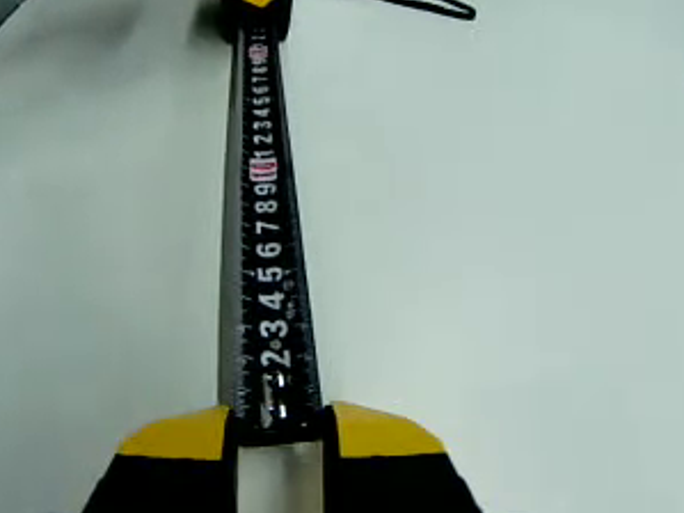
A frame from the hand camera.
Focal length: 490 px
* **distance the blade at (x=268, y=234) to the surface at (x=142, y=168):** 7.6 centimetres.
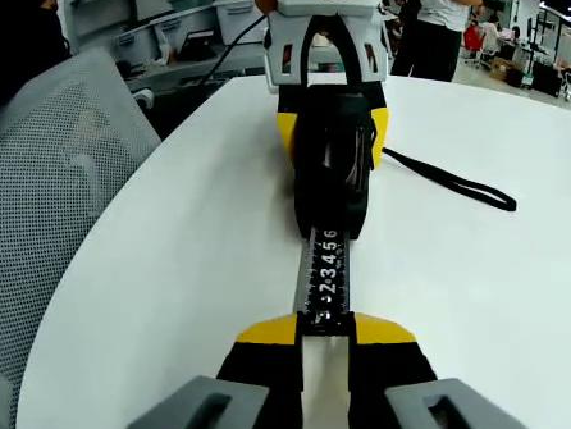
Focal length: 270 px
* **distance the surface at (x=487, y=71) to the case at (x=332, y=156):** 499.2 centimetres.
